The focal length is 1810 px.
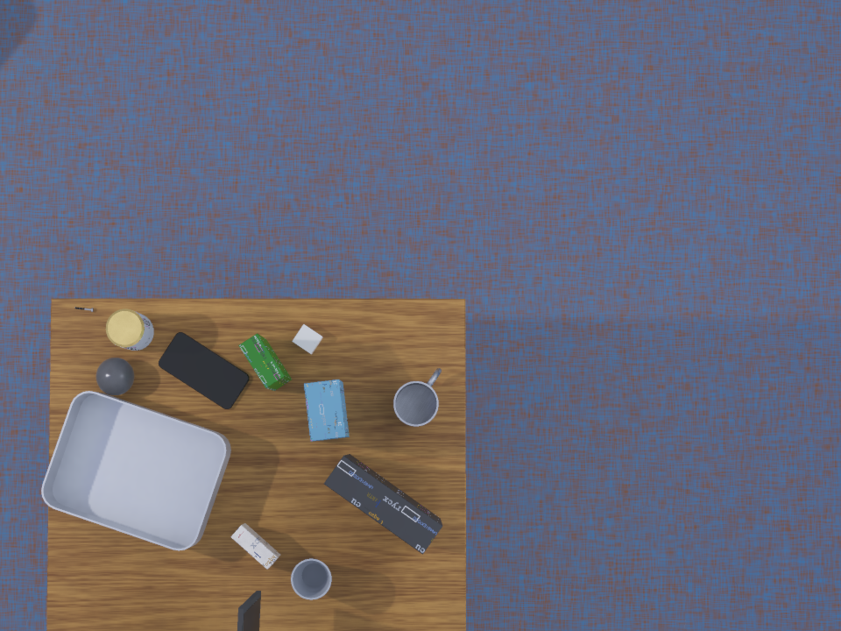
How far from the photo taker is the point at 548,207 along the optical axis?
3.927 metres

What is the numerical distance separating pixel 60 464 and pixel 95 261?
2.674 ft

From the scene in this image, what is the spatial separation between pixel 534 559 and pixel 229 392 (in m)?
0.970

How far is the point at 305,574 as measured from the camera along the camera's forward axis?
318.6 cm

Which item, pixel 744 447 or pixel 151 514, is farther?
pixel 744 447

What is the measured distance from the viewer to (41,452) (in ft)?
12.758

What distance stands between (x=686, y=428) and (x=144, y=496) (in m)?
1.270

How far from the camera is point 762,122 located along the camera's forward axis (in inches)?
155.14

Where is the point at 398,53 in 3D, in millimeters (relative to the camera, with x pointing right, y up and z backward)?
(-49, 571, -3949)

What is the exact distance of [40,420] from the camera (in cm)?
389.3

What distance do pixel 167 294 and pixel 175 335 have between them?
2.345ft

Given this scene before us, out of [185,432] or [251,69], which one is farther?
[251,69]

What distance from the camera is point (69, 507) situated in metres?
3.188

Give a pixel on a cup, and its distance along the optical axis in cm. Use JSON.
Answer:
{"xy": [311, 578], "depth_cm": 318.5}

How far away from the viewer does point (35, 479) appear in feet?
12.745

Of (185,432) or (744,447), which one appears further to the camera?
(744,447)

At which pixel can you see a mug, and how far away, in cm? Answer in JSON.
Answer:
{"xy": [417, 401], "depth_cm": 320.7}

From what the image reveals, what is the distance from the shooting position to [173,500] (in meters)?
3.195

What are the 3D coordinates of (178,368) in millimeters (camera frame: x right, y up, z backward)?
(-428, -94, -3205)
